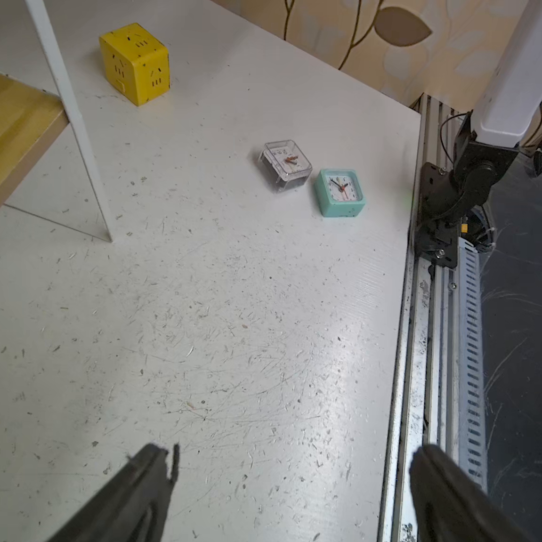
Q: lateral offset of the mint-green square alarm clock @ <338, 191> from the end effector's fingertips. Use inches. right 2.7 in
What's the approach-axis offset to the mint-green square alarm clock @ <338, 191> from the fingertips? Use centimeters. about 39.1 cm
